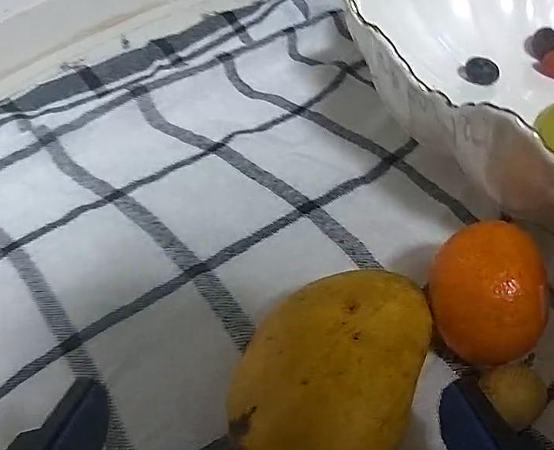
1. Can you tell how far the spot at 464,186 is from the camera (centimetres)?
Around 20.8 centimetres.
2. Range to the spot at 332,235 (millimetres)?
The spot at 332,235 sits about 189 millimetres away.
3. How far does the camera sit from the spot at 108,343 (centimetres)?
15.5 centimetres.
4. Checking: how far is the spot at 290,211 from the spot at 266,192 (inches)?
Straight line: 0.6 inches.
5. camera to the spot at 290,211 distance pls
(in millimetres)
Roughly 198 millimetres.
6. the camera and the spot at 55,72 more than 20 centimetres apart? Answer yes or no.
Yes
